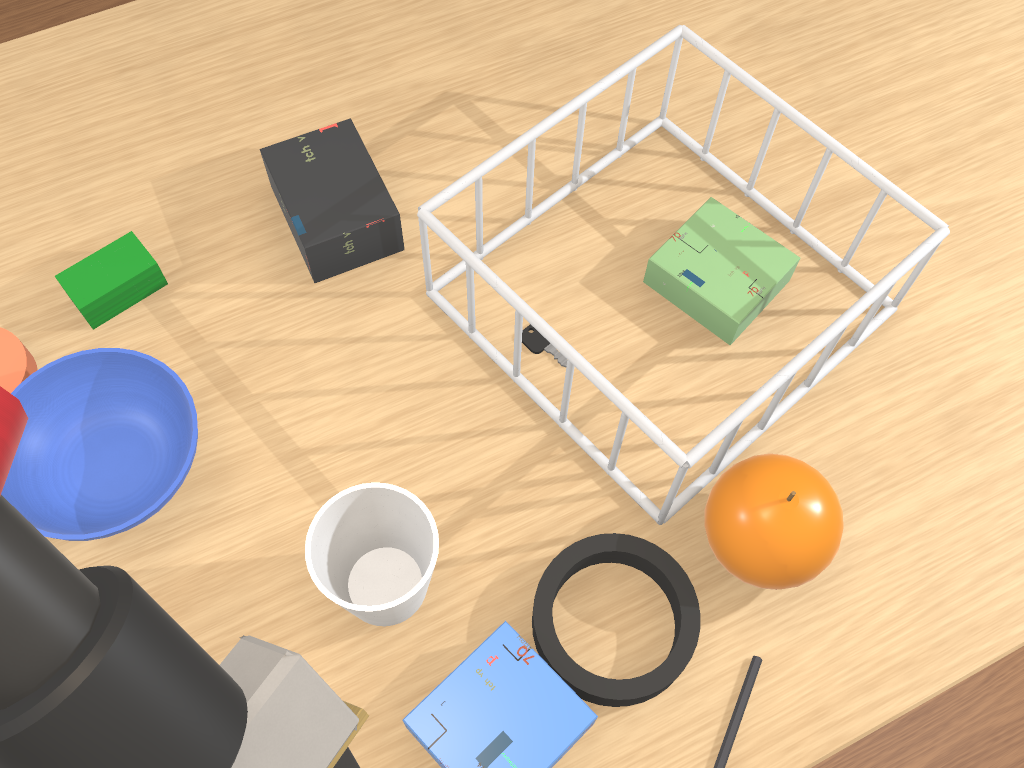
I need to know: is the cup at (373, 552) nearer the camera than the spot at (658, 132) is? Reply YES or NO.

YES

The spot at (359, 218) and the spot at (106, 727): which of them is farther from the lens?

spot at (359, 218)

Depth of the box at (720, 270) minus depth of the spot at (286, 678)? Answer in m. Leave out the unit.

0.321

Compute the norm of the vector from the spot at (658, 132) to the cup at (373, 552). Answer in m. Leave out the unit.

0.396

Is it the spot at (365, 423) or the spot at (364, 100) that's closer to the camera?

spot at (365, 423)

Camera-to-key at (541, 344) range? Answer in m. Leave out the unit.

0.702

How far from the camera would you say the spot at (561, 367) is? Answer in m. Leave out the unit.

0.698

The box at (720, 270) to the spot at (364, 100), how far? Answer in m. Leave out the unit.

0.316

